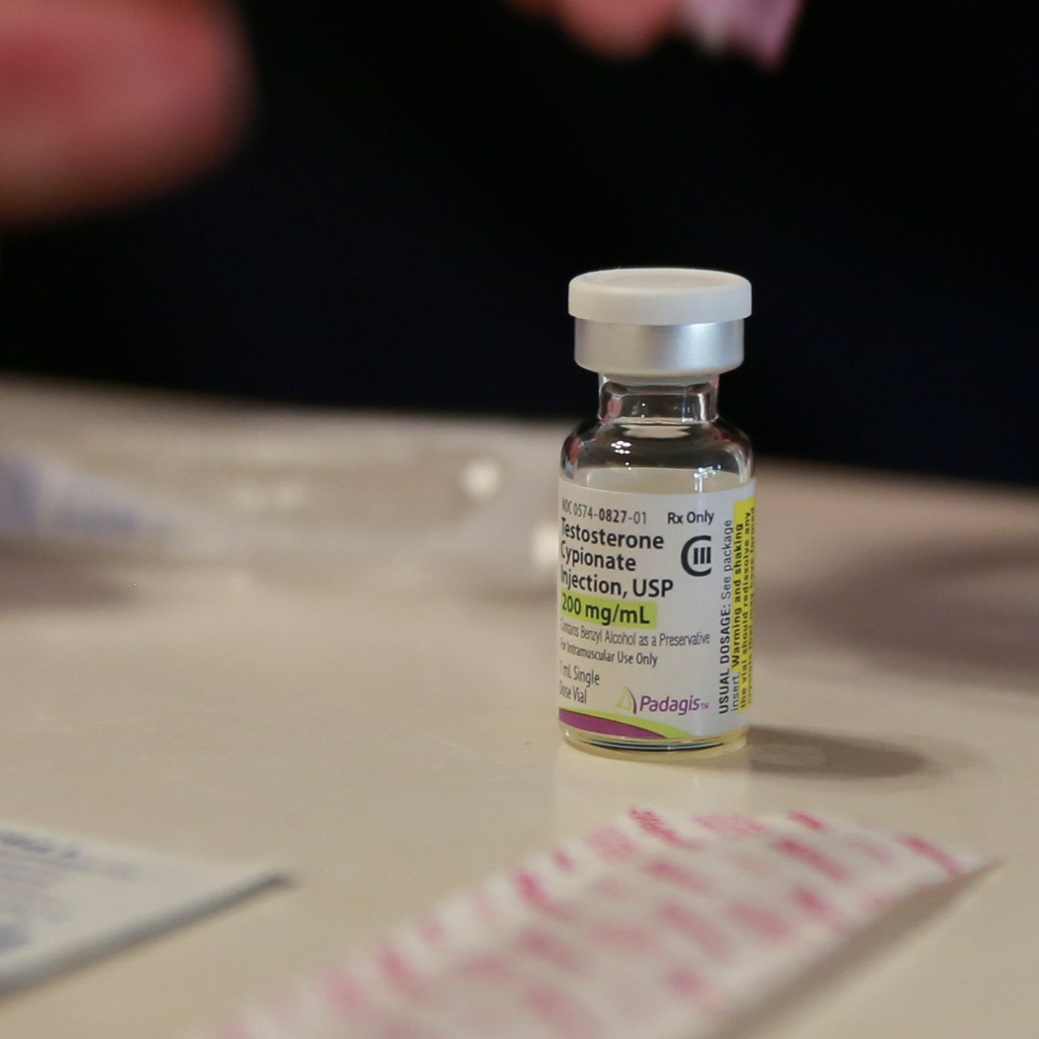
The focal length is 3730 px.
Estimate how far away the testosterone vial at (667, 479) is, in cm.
29.2
